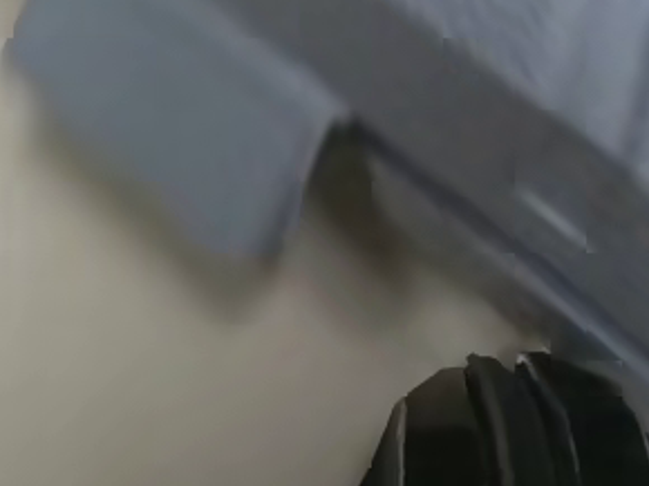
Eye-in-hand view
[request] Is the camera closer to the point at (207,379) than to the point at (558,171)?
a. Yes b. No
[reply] b
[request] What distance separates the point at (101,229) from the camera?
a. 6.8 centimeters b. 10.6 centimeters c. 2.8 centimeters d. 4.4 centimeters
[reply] b
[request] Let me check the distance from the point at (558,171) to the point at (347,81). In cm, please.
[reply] 2.1 centimeters
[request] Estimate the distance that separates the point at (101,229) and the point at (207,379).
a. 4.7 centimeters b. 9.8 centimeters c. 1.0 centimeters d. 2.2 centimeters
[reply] d
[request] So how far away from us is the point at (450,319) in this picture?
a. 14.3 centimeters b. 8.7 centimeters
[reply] b
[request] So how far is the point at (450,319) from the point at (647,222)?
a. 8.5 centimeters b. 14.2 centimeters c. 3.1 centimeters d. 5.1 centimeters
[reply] c
